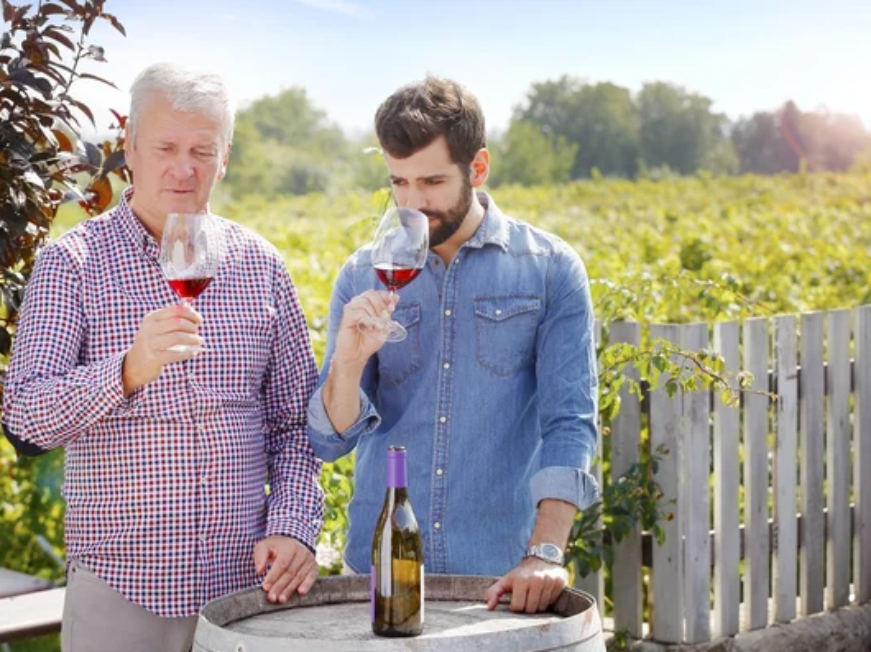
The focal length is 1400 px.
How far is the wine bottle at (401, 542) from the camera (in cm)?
239.1
